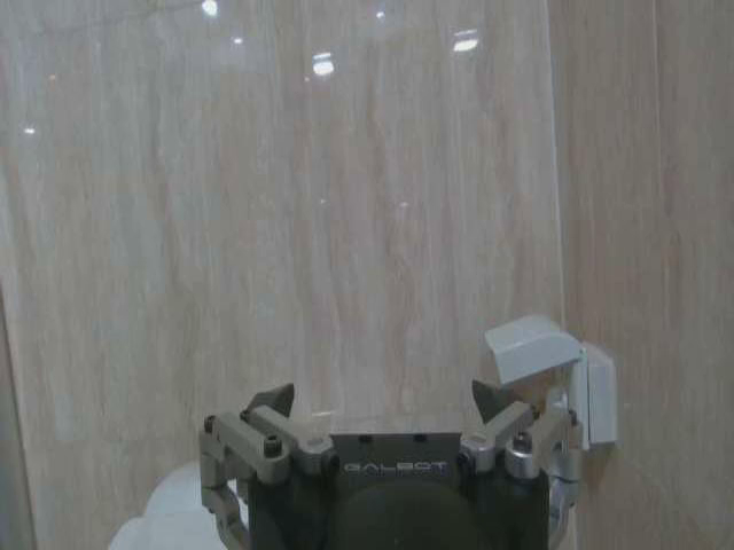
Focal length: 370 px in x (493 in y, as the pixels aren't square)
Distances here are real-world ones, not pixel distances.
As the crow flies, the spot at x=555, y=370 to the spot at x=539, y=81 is 35.3 centimeters.
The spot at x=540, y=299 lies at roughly 63.9 centimeters from the camera.
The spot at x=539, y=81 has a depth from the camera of 61.5 centimeters.
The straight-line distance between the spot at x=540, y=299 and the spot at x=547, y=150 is 18.8 centimeters.
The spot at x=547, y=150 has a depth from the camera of 62.2 centimeters.
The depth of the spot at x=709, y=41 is 32.3 centimeters.
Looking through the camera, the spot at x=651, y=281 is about 41.2 centimeters away.
